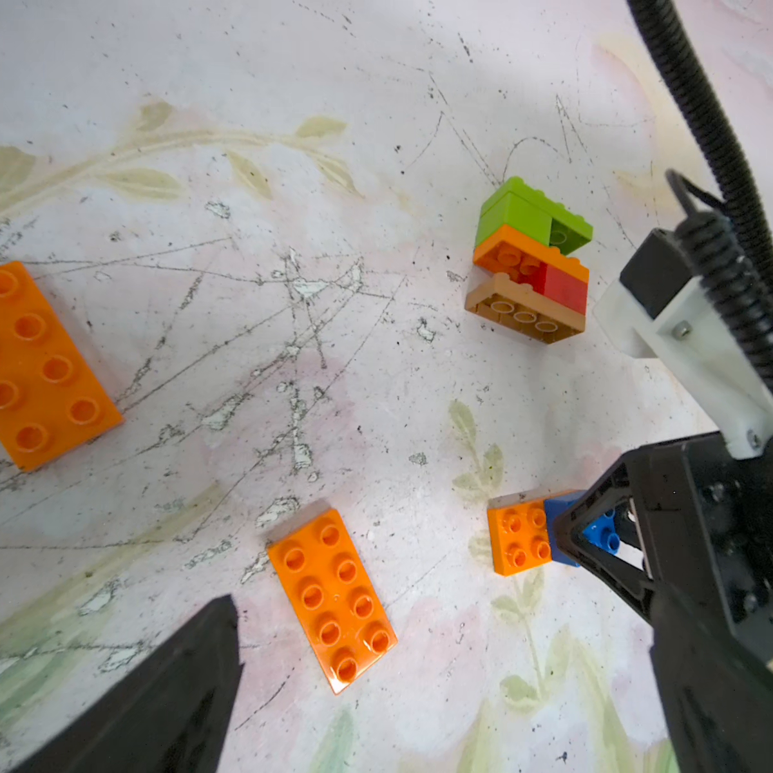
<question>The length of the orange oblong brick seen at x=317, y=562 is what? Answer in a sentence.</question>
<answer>The span of the orange oblong brick seen at x=317, y=562 along its longest direction is 0.063 metres.</answer>
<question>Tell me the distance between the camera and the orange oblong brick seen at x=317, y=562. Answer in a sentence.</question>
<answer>The distance between the camera and the orange oblong brick seen at x=317, y=562 comes out to 0.185 metres.</answer>
